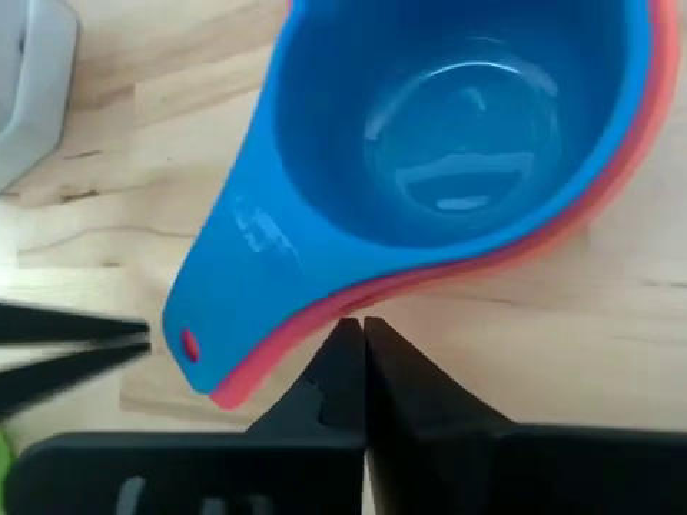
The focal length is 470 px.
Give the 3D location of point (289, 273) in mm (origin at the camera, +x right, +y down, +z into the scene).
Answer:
(-12, 4, 101)

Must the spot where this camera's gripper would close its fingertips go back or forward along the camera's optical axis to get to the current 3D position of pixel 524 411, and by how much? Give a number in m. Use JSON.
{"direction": "forward", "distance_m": 0.028}

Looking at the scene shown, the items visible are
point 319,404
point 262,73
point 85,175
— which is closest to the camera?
point 319,404

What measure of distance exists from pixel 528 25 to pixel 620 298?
7.7cm

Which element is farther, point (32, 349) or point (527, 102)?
point (32, 349)

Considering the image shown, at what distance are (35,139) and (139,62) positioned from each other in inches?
2.69

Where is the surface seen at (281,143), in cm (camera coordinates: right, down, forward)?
(-1.5, -2.6, 10.6)

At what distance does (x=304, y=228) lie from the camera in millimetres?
101

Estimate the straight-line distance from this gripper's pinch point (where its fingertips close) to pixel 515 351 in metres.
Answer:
0.058

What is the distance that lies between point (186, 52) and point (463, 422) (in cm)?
20.1

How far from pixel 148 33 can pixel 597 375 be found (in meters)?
0.230

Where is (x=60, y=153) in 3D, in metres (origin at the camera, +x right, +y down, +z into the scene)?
(-0.149, -0.055, 0.233)

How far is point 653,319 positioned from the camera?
0.421 ft

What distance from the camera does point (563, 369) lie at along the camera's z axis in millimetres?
135

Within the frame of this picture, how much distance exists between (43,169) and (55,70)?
0.052 meters

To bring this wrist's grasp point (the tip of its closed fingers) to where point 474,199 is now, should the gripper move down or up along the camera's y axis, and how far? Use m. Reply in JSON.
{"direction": "up", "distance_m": 0.036}

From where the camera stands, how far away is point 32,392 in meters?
0.108

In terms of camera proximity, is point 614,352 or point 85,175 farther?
point 85,175

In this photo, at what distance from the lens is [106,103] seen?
0.729 feet

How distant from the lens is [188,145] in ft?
0.651

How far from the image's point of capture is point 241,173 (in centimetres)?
10.8

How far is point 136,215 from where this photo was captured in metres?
0.207

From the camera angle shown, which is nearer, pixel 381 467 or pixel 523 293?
pixel 381 467

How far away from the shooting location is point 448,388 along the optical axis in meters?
0.072

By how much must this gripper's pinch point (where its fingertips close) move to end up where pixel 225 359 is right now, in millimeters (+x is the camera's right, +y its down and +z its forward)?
(-32, 5, 1)

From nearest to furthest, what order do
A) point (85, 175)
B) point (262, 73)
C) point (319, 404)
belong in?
point (319, 404), point (262, 73), point (85, 175)

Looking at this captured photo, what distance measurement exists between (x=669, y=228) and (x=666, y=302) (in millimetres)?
20
